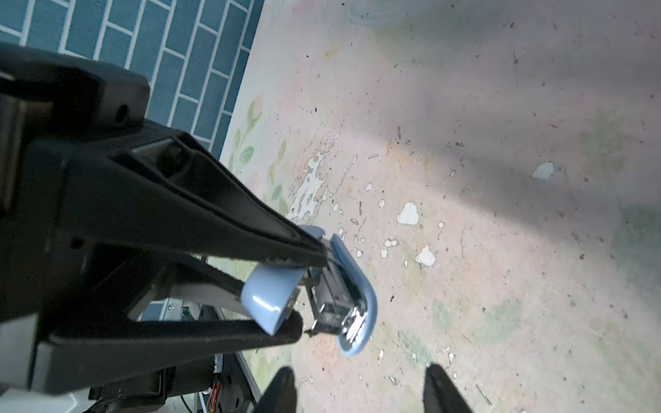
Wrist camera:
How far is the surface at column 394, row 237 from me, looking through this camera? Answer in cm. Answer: 26.4cm.
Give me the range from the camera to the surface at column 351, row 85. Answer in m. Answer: 0.342m.
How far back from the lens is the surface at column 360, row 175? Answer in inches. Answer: 12.2in.
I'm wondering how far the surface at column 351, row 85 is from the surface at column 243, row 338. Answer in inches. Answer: 11.2in.
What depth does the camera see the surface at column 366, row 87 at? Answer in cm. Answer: 32.3cm.
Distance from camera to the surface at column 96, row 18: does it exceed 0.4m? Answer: Yes.
